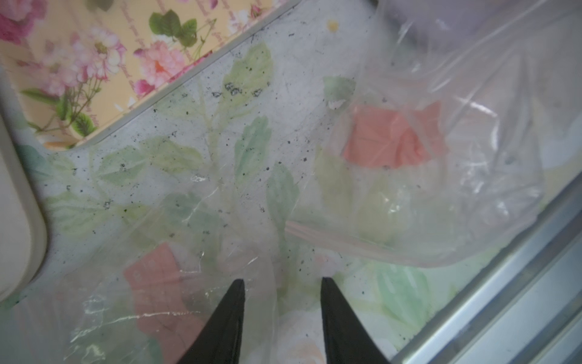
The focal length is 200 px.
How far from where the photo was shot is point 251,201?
0.448 ft

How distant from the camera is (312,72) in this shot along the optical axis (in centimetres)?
14.0

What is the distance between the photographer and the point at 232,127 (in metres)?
0.141

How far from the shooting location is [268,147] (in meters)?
0.138

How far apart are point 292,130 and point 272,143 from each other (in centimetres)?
1.5

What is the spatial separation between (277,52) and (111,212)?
0.512 feet

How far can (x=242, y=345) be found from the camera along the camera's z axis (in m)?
0.130

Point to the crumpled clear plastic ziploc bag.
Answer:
(440, 176)

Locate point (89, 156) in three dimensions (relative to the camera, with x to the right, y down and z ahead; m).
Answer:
(-0.139, -0.013, 0.146)

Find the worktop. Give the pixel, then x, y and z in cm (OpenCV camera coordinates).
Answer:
[282,63], at (-0.1, -7.3, 14.1)

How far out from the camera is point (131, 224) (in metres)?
0.141

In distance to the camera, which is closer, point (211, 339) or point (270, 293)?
point (211, 339)

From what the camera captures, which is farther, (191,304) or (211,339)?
(191,304)

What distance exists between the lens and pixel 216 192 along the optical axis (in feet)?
0.454

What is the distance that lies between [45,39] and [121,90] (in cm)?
7.2

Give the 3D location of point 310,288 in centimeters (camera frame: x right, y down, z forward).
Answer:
(1.6, 6.7, 13.0)

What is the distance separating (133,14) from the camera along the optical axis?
148 millimetres

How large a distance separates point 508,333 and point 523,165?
0.310 feet
